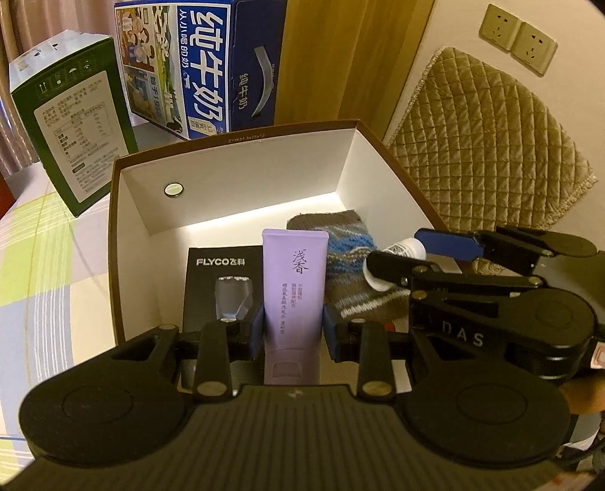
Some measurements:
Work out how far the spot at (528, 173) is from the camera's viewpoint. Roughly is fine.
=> 37 centimetres
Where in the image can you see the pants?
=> I can't find the pants in this picture.
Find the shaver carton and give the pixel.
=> (219, 279)
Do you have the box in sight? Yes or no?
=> Yes
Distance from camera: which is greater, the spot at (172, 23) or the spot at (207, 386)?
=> The spot at (172, 23)
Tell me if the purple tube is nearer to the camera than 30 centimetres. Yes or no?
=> Yes
